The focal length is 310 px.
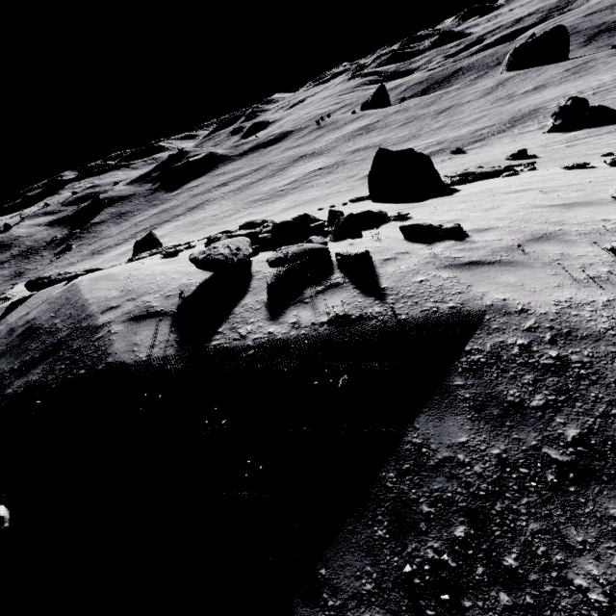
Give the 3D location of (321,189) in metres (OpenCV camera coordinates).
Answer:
(1.92, -16.34, 42.34)

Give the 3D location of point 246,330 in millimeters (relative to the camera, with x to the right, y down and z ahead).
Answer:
(-930, 344, 4688)

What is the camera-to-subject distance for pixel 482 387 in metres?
3.25

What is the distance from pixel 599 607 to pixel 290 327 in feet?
12.1

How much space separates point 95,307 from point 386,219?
7.63 meters

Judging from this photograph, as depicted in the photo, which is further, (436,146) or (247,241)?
(436,146)

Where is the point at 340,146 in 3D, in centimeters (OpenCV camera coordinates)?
(722, -3612, 6900)

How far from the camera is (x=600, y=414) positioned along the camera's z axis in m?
2.74

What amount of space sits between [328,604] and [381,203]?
1357cm

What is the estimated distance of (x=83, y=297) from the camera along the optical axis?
7.73m

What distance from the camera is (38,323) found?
788 centimetres

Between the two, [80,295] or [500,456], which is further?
[80,295]

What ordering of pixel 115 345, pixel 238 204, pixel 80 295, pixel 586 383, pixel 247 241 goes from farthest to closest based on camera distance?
pixel 238 204 > pixel 80 295 > pixel 247 241 > pixel 115 345 > pixel 586 383

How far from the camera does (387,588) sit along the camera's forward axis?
94.2 inches

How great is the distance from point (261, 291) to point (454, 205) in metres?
6.81

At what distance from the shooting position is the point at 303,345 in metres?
4.21

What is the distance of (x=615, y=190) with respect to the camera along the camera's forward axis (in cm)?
688

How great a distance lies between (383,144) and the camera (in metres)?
54.8

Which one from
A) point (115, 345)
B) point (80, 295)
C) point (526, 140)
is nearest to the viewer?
point (115, 345)

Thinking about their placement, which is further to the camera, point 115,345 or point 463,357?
point 115,345

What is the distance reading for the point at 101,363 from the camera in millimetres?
5023

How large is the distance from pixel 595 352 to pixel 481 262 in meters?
2.27

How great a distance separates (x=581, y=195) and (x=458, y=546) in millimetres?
9048
